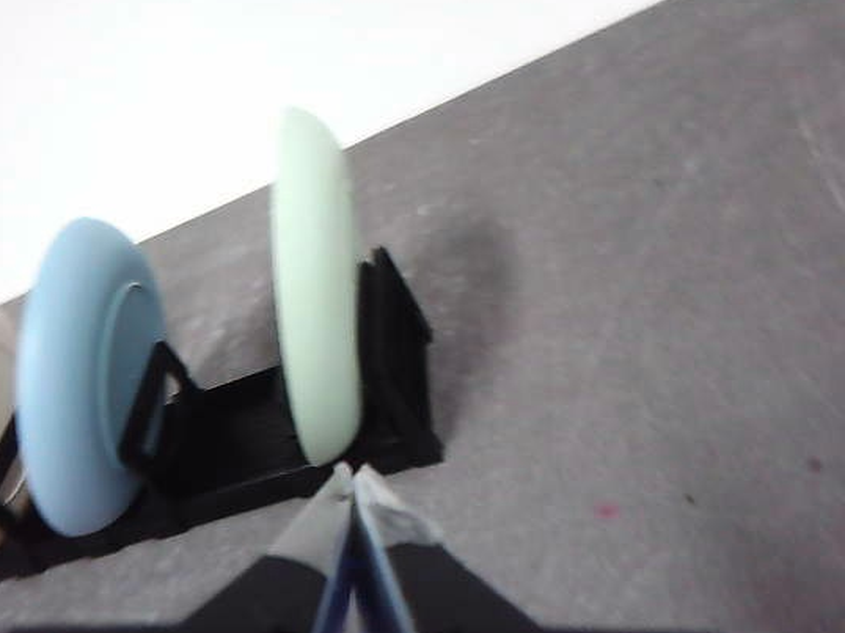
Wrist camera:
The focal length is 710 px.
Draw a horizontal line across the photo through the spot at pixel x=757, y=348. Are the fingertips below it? yes
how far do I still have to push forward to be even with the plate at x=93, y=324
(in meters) 0.25 meters
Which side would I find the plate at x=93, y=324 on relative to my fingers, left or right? left
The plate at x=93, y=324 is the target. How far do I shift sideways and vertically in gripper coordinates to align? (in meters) left 0.14 meters / down 0.05 meters
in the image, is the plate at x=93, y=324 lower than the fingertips no
